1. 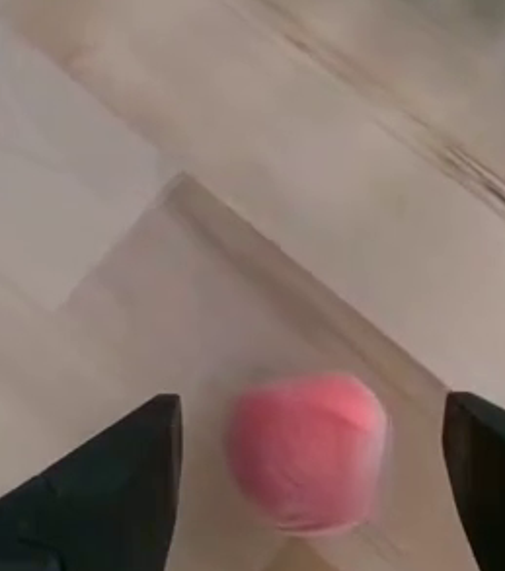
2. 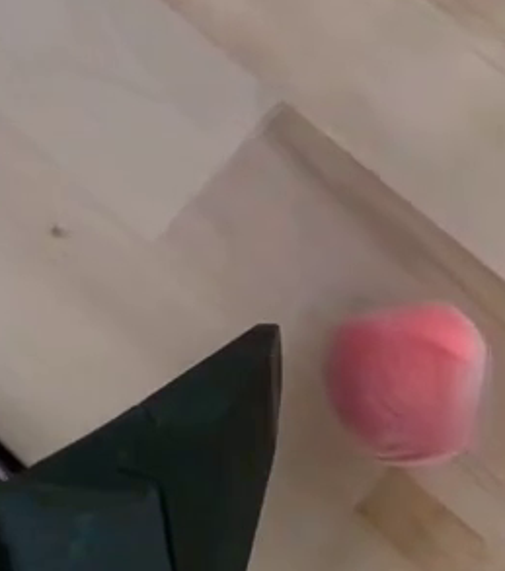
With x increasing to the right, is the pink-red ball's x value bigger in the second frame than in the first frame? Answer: Yes
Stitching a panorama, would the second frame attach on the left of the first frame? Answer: Yes
